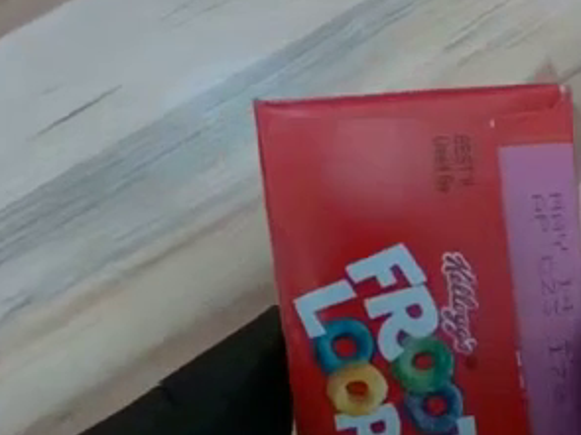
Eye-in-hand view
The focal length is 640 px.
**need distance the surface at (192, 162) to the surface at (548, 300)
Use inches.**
about 5.4 inches

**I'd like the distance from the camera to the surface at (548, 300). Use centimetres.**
about 7.5 centimetres

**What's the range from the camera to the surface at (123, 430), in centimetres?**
about 6.6 centimetres

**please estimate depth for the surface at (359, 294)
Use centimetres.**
about 7.6 centimetres

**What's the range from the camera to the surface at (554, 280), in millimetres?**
about 75 millimetres

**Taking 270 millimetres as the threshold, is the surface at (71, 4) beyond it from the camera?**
nope

